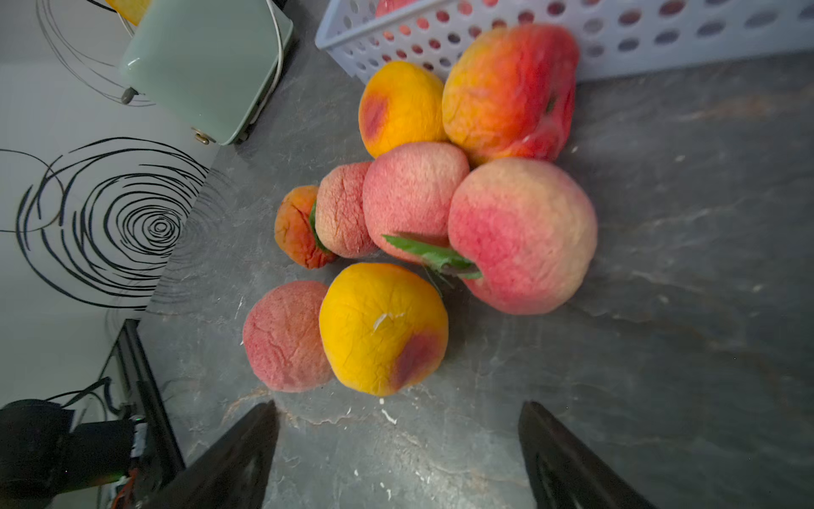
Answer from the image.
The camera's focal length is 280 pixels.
Query: Where is the basket at (634, 36) relative to the orange-yellow peach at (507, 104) in the image, left or right? Format: JSON
Result: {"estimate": "right"}
Query: To avoid the orange-yellow peach, does the gripper need to move down or up in the image? Format: JSON
Result: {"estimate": "down"}
Query: After the gripper moves 5 cm in its pointing direction, are the fingertips beyond the point level with the orange-yellow peach? Format: JSON
Result: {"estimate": false}
